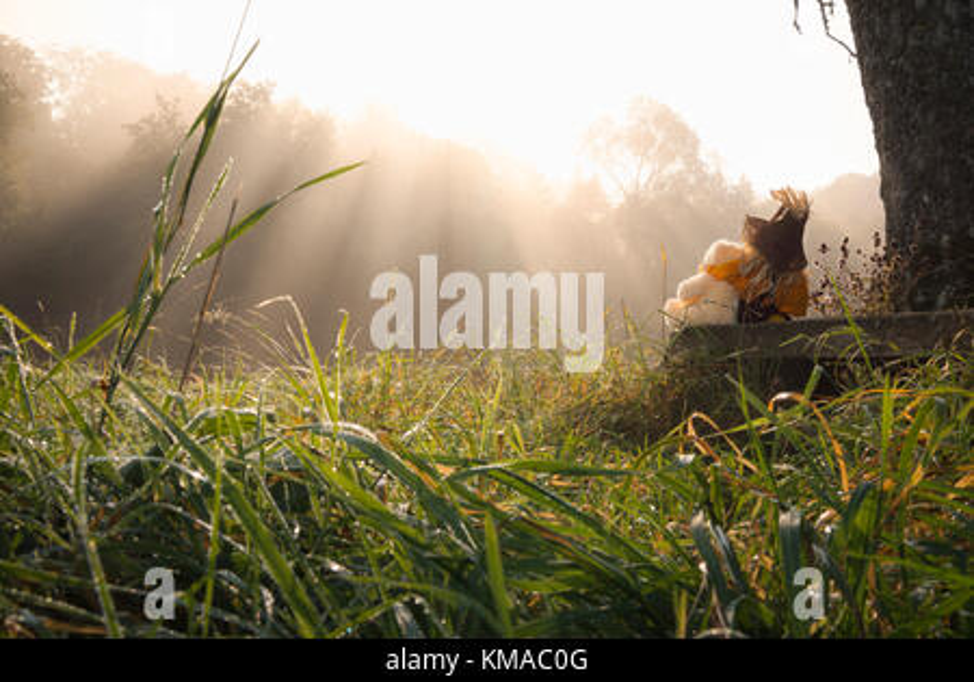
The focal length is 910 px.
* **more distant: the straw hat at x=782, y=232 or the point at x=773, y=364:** straw hat at x=782, y=232
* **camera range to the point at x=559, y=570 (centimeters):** 89.6
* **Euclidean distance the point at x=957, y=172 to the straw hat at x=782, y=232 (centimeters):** 46.8
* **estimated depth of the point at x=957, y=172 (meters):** 1.880
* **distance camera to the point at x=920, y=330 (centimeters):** 162.4
